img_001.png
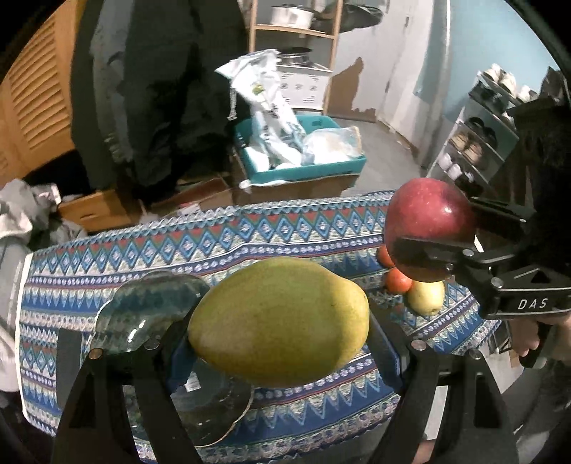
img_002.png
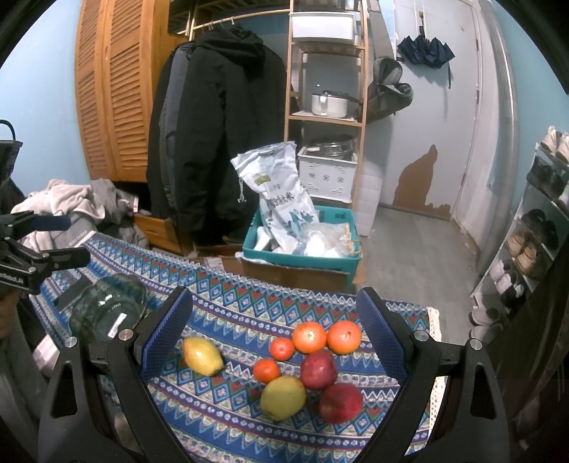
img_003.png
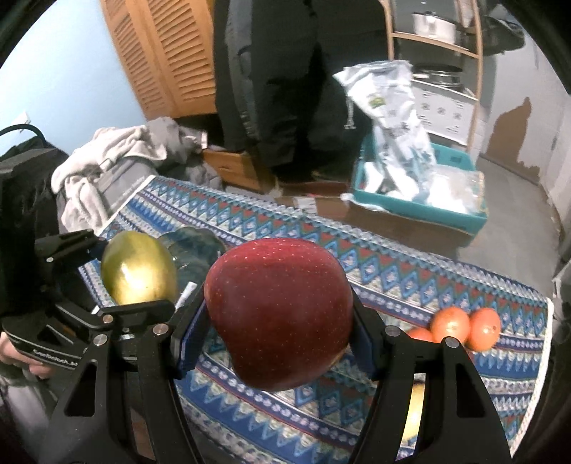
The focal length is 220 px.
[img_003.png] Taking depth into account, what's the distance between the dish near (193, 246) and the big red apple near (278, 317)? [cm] 39.9
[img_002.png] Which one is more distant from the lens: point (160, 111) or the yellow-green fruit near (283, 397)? point (160, 111)
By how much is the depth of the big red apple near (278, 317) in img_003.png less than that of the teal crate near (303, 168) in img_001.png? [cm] 45.7
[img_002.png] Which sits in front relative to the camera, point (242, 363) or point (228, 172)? point (242, 363)
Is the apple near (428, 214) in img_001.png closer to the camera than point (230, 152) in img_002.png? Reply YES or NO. YES
